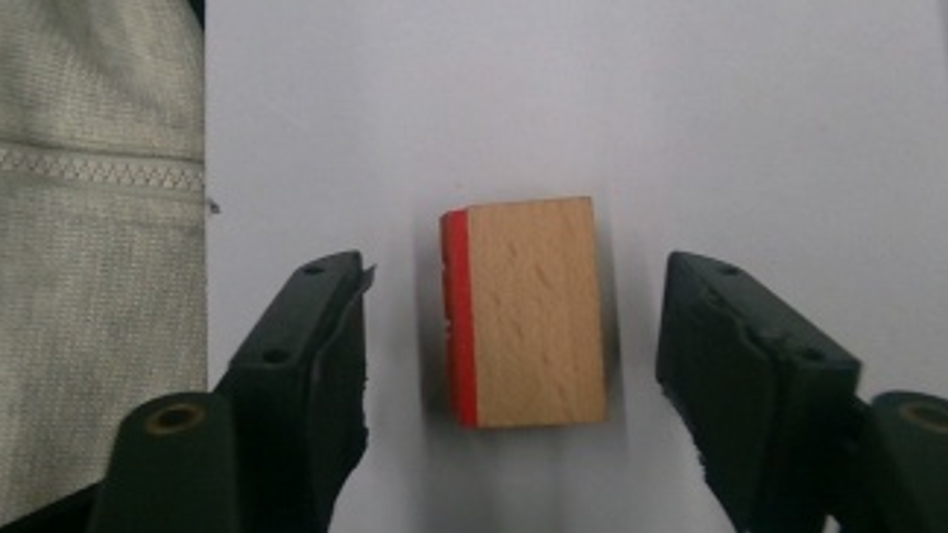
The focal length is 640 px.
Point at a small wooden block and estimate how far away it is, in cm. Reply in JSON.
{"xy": [525, 311], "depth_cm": 10.0}
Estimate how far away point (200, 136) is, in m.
0.167
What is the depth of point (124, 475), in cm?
5.6
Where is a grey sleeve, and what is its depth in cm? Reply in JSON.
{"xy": [1, 200], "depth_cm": 14.7}
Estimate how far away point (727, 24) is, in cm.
11.7
